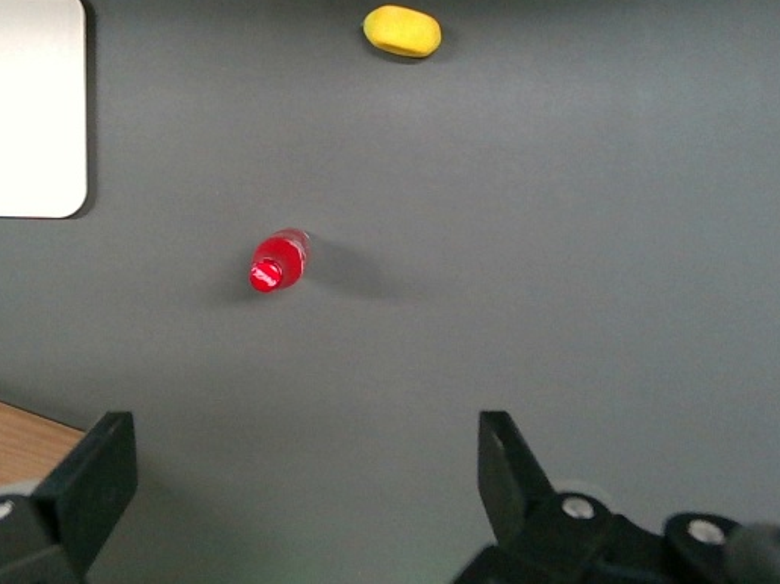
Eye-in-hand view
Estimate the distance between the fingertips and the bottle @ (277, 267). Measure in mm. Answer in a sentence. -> Measured at the fingertips, my distance to the bottle @ (277, 267) is 365 mm.
